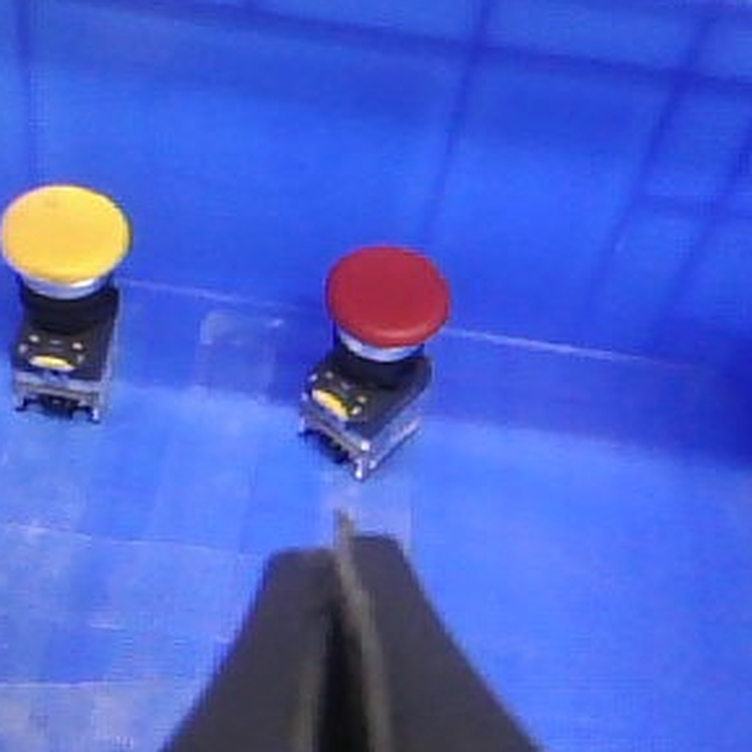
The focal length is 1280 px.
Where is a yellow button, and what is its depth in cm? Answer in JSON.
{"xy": [63, 240], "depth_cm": 38.4}
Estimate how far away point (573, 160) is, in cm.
41.8
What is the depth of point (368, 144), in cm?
41.9
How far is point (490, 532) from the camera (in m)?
0.428
